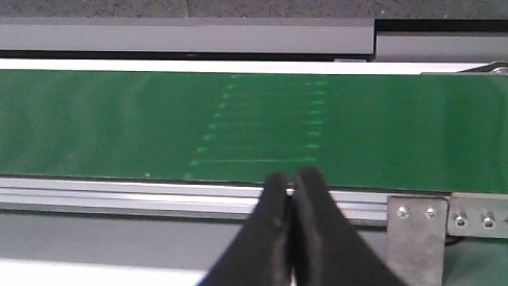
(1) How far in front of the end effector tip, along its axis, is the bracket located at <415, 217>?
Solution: Approximately 14.4 centimeters.
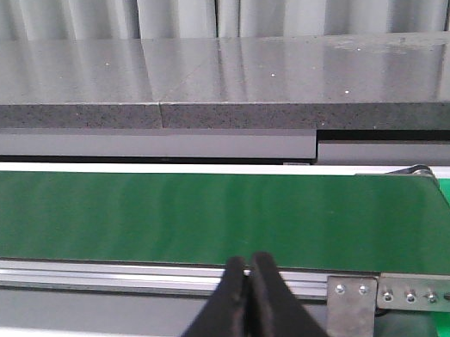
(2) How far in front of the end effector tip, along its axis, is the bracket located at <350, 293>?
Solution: Approximately 14.3 centimeters.
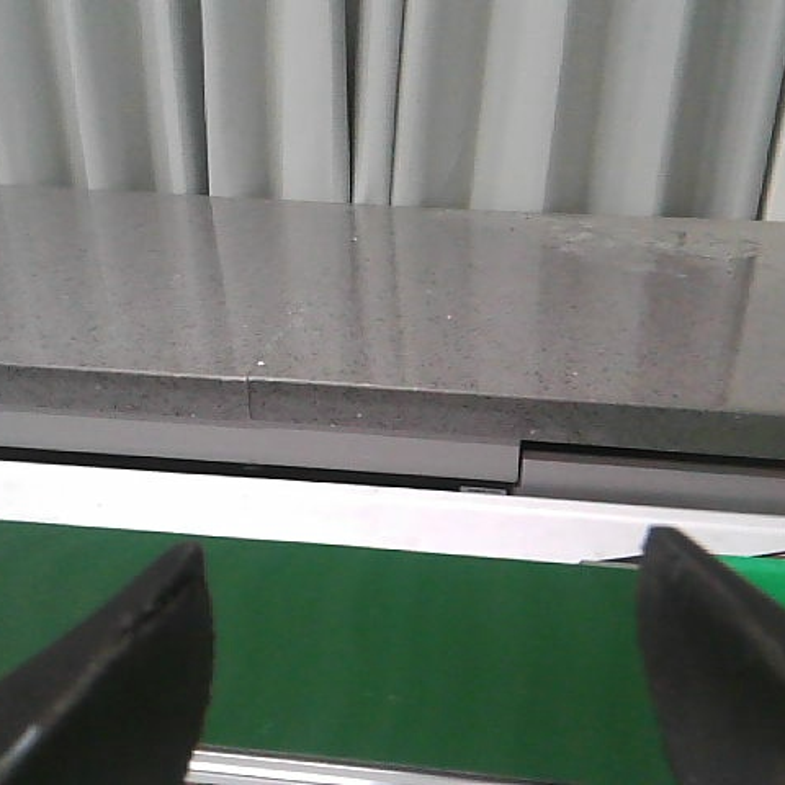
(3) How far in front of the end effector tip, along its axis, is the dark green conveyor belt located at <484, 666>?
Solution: Approximately 22.3 centimeters.
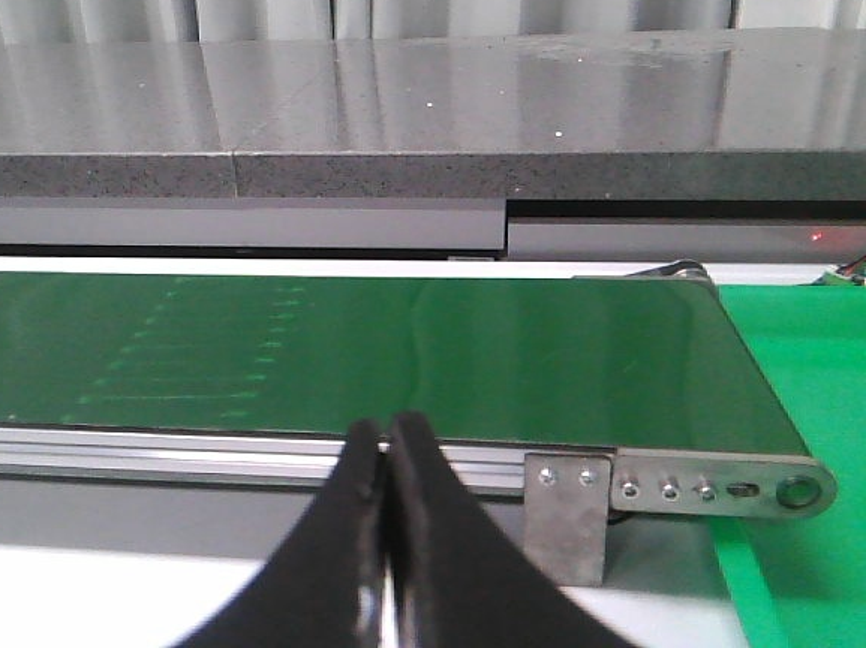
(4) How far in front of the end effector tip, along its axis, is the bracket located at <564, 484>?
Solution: Approximately 14.3 centimeters.
